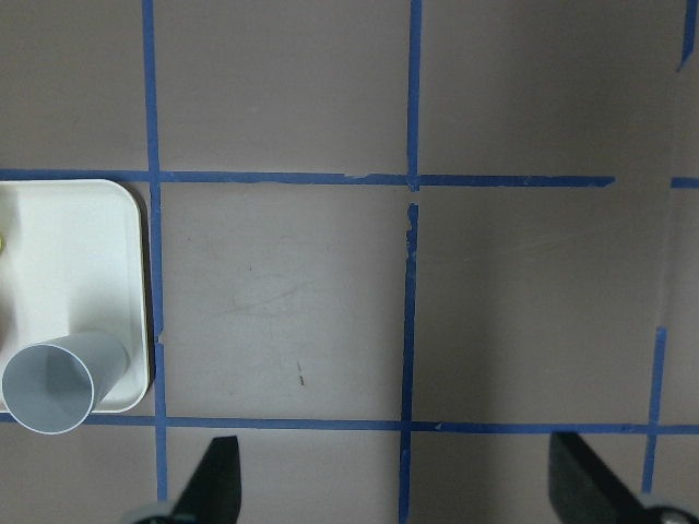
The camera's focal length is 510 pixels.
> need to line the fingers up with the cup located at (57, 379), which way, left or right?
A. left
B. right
A
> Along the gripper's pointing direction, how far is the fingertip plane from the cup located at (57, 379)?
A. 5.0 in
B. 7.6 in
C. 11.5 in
C
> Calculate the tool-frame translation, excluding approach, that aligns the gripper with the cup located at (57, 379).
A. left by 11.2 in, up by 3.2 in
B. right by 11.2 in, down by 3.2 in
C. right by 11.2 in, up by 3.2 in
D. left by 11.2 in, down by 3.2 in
D
